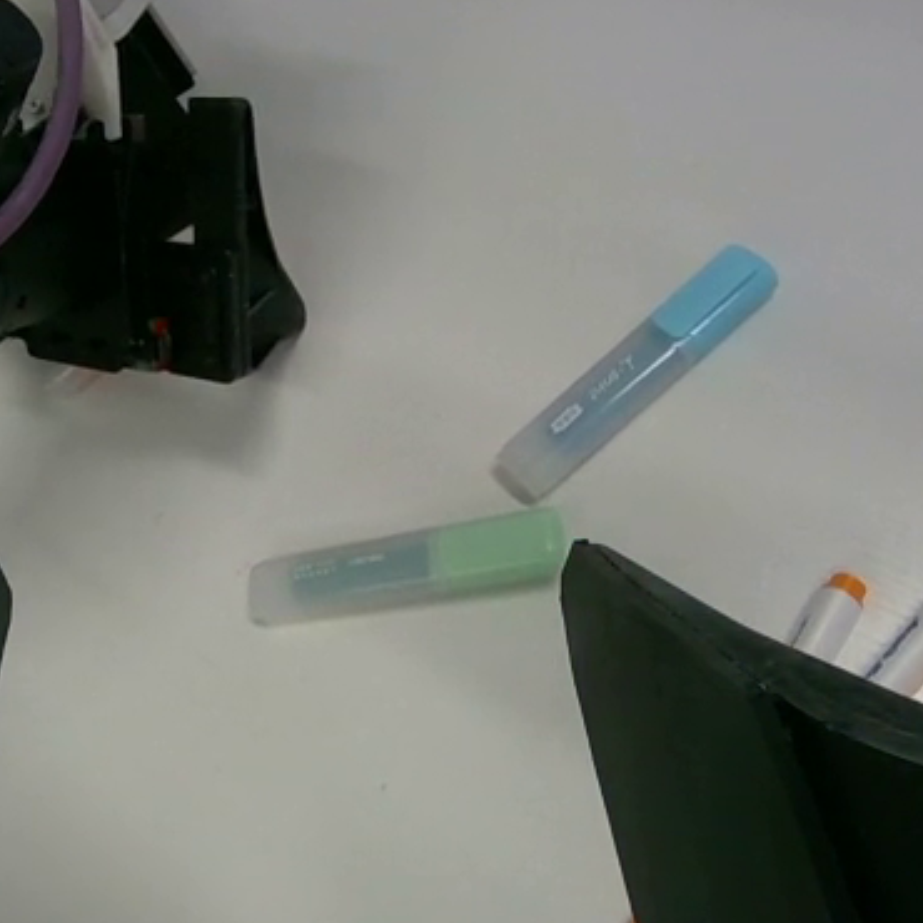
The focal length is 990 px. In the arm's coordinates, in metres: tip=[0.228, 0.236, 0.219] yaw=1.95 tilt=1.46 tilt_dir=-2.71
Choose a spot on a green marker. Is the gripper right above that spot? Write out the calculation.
Green marker: pixel (502, 550)
Where the gripper would land: (559, 826)
Error right in the picture ≈ -0.004 m
Error up in the picture ≈ 0.085 m
Picture right, in the arm's axes = (cos(yaw), sin(yaw)) = (cos(1.95), sin(1.95)) = (-0.370, 0.929)
Picture up, in the arm's axes = (-sin(yaw), cos(yaw)) = (-0.929, -0.370)
Move = error right × picture right + error up × picture up = -0.004 × (-0.370, 0.929) + 0.085 × (-0.929, -0.370) = (-0.077, -0.035) m
Goal = tip + move = (0.228, 0.236) + (-0.077, -0.035) = (0.151, 0.201) m
Length of the move = √((-0.077)² + (-0.035)²) = 0.085 m
Lined up (within 0.02 m)? 0.085 ≥ 0.02, so no
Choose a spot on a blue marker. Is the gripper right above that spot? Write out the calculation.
Blue marker: pixel (737, 280)
Where the gripper would land: (559, 826)
Error right in the picture ≈ 0.090 m
Error up in the picture ≈ 0.167 m
Picture right, in the arm's axes = (cos(yaw), sin(yaw)) = (cos(1.95), sin(1.95)) = (-0.370, 0.929)
Picture up, in the arm's axes = (-sin(yaw), cos(yaw)) = (-0.929, -0.370)
Move = error right × picture right + error up × picture up = 0.090 × (-0.370, 0.929) + 0.167 × (-0.929, -0.370) = (-0.188, 0.022) m
Goal = tip + move = (0.228, 0.236) + (-0.188, 0.022) = (0.040, 0.258) m
Length of the move = √((-0.188)² + 0.022²) = 0.189 m
Lined up (within 0.02 m)? 0.189 ≥ 0.02, so no
